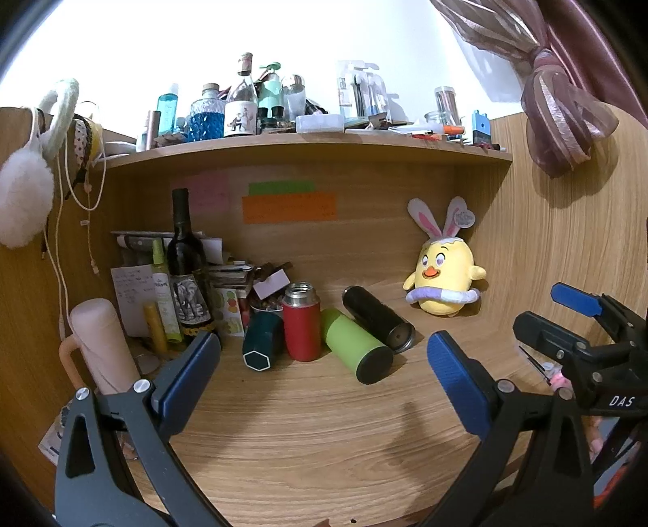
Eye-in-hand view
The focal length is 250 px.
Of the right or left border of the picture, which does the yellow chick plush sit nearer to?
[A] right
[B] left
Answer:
[A] right
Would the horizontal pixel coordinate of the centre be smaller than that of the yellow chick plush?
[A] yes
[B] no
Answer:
[A] yes
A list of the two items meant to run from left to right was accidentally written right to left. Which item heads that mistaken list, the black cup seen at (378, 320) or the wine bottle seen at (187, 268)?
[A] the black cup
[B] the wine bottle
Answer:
[A] the black cup
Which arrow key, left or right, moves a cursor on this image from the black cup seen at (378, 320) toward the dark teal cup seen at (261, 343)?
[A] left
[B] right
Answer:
[A] left
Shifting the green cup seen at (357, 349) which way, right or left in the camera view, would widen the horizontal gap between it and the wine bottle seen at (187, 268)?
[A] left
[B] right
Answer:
[B] right
